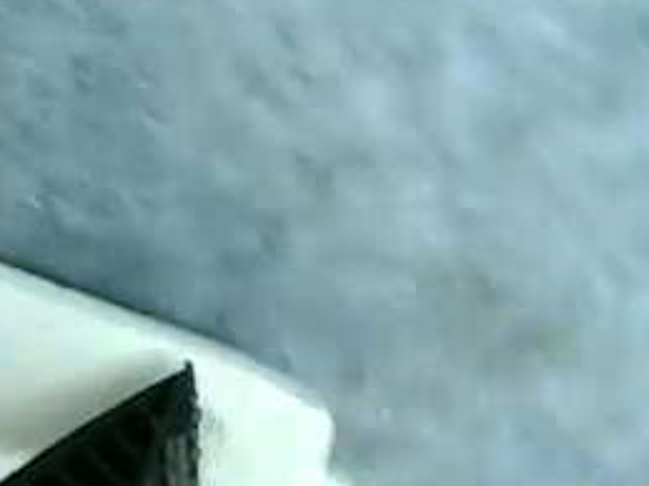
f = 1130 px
Please report the distance between the lens and the white socket block @ <18, 374>.
A. 27.2 centimetres
B. 14.8 centimetres
C. 49.8 centimetres
Answer: B
Distance of the white socket block @ <18, 374> relative to the spot at <81, 191>?
A. 6.7 centimetres
B. 0.8 centimetres
C. 3.3 centimetres
D. 1.6 centimetres
Answer: C
Measure the spot at <199, 106> to the spot at <291, 477>, straight line.
A. 5.6 centimetres
B. 9.3 centimetres
C. 25.9 centimetres
D. 15.5 centimetres
Answer: A
